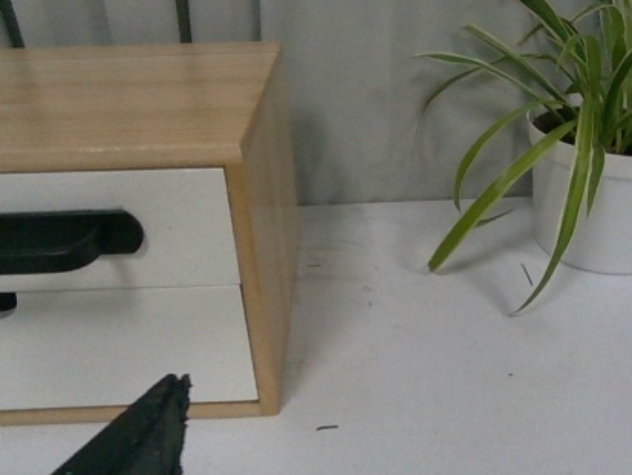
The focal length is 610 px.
distance camera pixel 230,342
No need to be exact.
about 405 millimeters
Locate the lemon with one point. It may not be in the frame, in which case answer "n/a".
n/a
camera to pixel 343,212 distance pls
No need to be exact.
about 709 millimeters
Point to the white pot, then give the depth in millimetres. It may not be in the frame, in which case answer "n/a".
622,175, 497 millimeters
